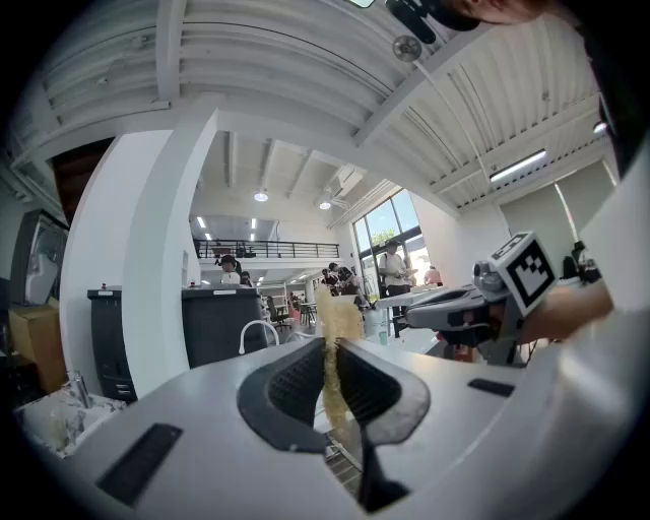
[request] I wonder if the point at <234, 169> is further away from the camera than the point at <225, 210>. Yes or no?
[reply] No
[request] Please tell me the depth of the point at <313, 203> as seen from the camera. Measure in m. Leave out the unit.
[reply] 7.35
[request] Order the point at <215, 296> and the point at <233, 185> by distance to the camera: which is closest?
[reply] point at <215, 296>
